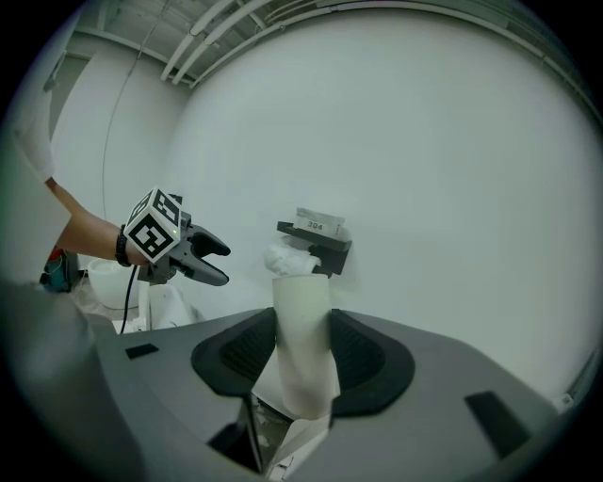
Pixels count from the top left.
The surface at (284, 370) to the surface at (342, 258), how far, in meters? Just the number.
0.290
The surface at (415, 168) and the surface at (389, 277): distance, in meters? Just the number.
0.270
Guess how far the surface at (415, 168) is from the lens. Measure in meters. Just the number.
0.265
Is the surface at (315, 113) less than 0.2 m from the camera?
No
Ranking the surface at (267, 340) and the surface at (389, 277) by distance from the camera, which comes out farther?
surface at (389, 277)
